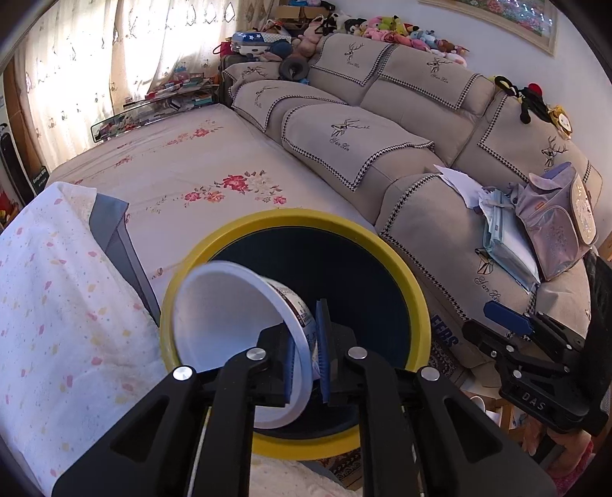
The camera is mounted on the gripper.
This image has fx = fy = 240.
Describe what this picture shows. A black gripper holds a white paper cup or tub over a round, dark container with a yellow rim, in a living room with a beige sofa and a table covered by a floral cloth.
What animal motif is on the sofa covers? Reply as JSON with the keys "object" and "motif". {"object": "sofa covers", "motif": "deer with antlers"}
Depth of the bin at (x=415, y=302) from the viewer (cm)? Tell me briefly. Roughly 20.3 cm.
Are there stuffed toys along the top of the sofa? Yes, a row of stuffed toys sits along the top of the sofa's back.
